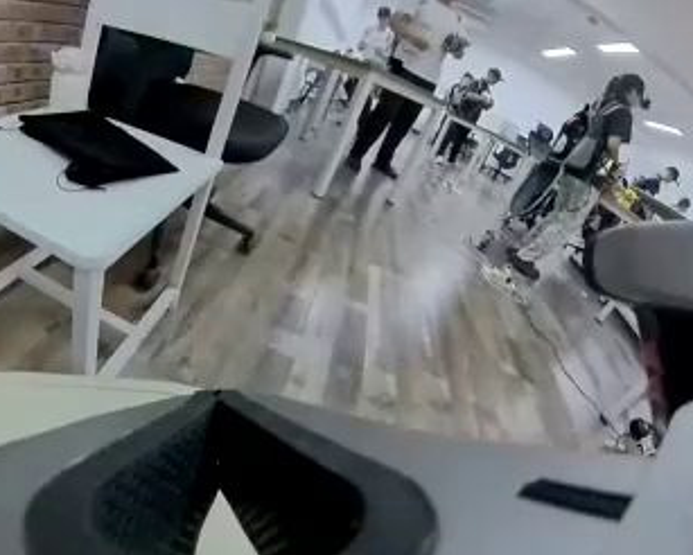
> Give me the depth of the spot at <80, 91>. Answer in metres. Return JSON.
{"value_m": 0.41}
> What's the camera's distance to the spot at <222, 174> in metres? Return JSON.
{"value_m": 1.55}
> Find the depth of the spot at <186, 188>. Answer in metres. Return JSON.
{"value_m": 0.45}
